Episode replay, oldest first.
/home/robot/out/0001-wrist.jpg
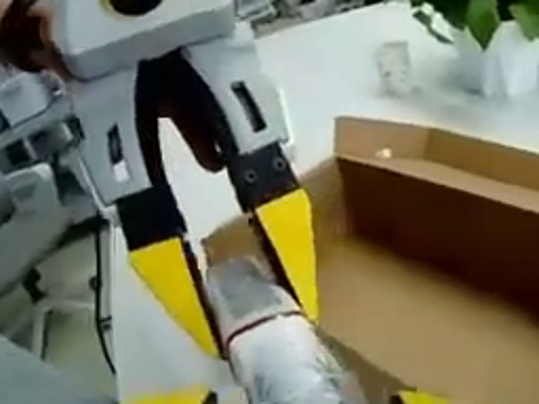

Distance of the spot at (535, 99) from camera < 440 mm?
no
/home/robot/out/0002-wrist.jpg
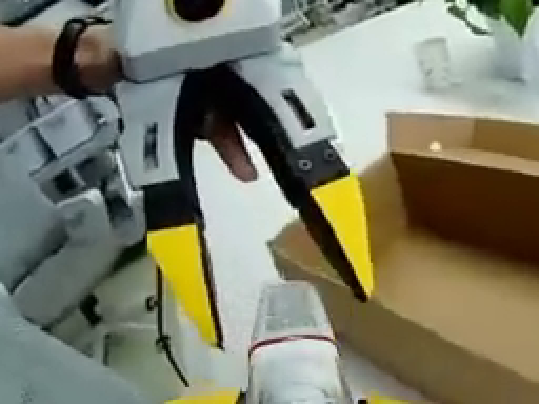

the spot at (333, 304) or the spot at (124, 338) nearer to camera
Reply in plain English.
The spot at (333, 304) is the nearer one.
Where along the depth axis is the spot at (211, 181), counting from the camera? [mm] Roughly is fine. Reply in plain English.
Approximately 784 mm.
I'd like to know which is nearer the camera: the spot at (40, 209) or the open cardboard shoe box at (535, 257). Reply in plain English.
The open cardboard shoe box at (535, 257), by the look of it.
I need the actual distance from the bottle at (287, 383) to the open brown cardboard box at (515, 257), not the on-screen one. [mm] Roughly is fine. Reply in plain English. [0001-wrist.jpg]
Estimated: 262 mm.
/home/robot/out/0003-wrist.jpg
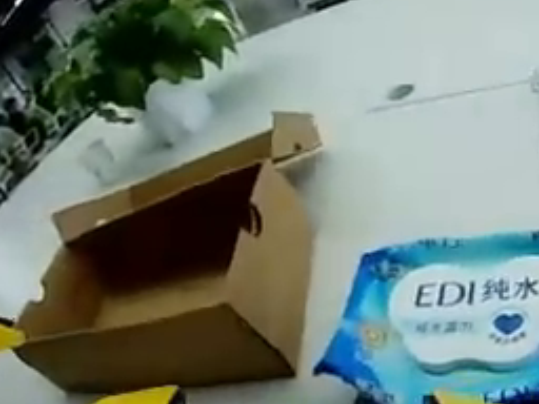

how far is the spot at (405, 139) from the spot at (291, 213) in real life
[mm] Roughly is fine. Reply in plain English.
Approximately 163 mm.
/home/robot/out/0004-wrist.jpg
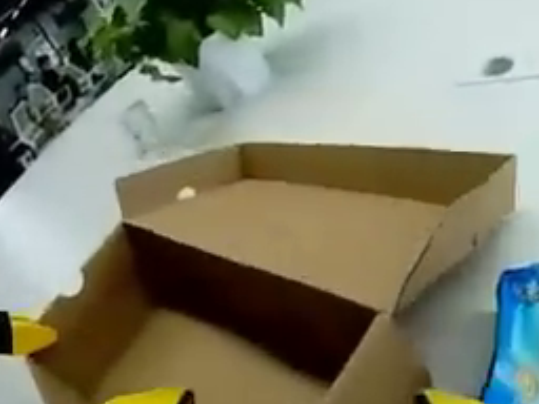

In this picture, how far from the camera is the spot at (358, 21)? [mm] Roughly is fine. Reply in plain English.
Roughly 778 mm from the viewpoint.
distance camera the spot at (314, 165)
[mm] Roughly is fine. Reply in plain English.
About 400 mm from the camera.
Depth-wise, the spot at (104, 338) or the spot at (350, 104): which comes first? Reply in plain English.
The spot at (104, 338) is nearer.
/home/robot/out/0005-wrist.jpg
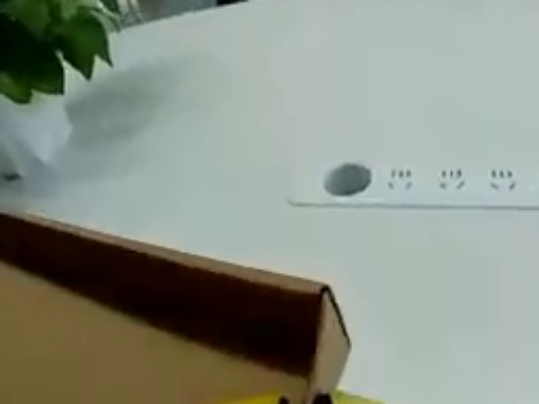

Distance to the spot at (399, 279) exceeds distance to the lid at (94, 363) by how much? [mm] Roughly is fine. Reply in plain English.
116 mm, approximately.
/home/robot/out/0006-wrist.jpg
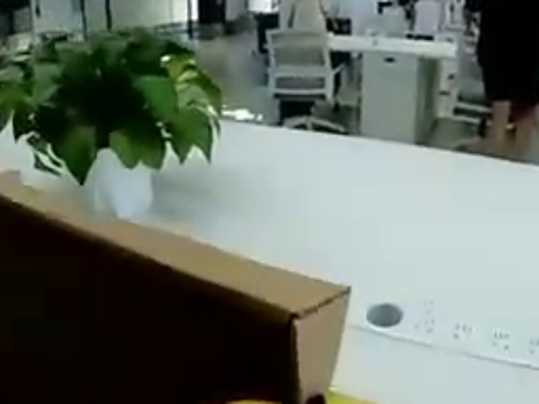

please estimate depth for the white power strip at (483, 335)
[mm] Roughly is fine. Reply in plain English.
Close to 411 mm.
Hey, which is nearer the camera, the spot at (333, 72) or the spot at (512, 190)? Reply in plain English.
The spot at (512, 190) is nearer.
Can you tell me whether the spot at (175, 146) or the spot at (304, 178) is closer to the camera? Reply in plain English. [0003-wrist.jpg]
Going with the spot at (304, 178).
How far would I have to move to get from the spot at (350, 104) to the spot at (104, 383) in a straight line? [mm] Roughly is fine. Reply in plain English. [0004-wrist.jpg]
It comes to 420 mm.
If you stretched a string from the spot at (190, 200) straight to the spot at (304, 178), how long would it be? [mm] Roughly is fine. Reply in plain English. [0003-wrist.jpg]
Looks like 141 mm.
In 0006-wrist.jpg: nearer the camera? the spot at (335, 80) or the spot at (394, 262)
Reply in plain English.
The spot at (394, 262) is nearer the lens.
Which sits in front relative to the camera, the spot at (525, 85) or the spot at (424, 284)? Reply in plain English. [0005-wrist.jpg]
The spot at (424, 284) is nearer the lens.
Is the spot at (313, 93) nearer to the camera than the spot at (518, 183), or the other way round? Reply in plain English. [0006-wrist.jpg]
The spot at (518, 183), I think.
